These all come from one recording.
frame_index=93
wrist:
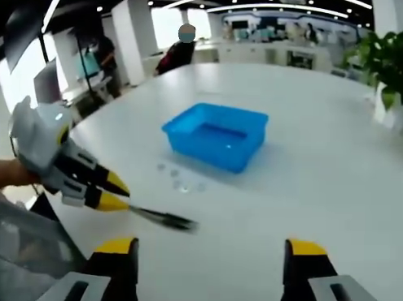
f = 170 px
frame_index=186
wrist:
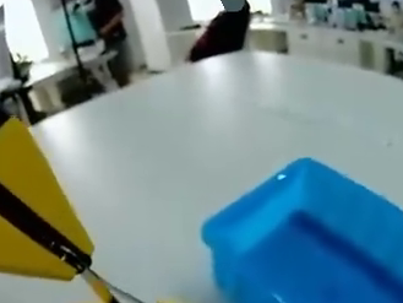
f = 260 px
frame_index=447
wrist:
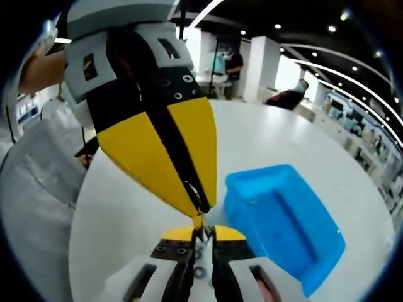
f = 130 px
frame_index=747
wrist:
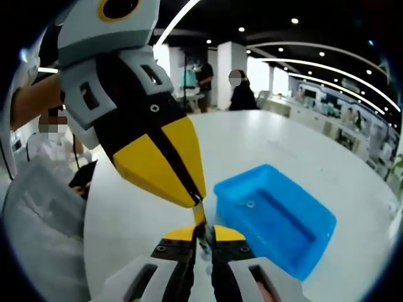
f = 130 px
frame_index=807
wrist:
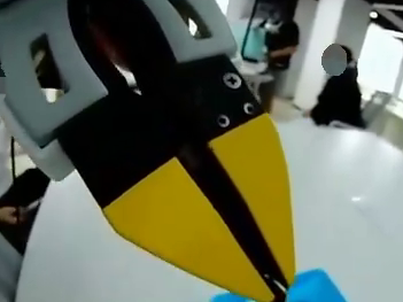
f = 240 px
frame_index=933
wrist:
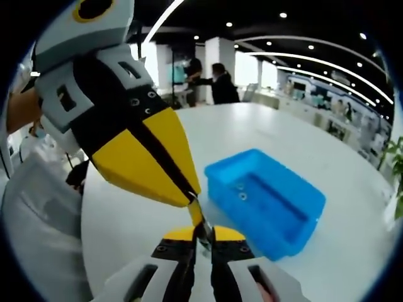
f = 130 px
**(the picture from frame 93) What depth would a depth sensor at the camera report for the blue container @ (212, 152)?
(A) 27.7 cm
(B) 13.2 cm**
(A) 27.7 cm

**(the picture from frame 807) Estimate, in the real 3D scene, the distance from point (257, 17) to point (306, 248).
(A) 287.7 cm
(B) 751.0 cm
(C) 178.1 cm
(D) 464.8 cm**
(C) 178.1 cm

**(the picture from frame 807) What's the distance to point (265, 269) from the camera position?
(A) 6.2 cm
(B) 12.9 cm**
(A) 6.2 cm

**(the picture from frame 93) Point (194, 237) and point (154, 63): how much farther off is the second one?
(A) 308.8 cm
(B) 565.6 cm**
(A) 308.8 cm

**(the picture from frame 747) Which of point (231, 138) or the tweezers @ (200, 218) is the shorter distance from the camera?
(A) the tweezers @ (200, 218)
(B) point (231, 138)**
(A) the tweezers @ (200, 218)

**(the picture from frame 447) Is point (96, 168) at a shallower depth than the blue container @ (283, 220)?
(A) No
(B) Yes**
(A) No

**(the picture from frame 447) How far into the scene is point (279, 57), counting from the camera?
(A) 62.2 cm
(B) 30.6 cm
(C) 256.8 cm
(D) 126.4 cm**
(C) 256.8 cm

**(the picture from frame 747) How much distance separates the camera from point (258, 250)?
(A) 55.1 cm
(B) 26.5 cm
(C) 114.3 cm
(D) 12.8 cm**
(D) 12.8 cm

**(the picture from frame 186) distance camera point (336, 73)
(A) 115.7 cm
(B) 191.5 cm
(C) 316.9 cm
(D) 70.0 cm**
(D) 70.0 cm

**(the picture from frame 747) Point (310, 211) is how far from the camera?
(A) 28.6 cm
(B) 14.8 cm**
(B) 14.8 cm

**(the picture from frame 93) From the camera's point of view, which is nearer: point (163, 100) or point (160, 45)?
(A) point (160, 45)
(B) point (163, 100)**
(B) point (163, 100)

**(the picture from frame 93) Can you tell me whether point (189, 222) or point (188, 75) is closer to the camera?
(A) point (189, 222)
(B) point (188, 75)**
(A) point (189, 222)

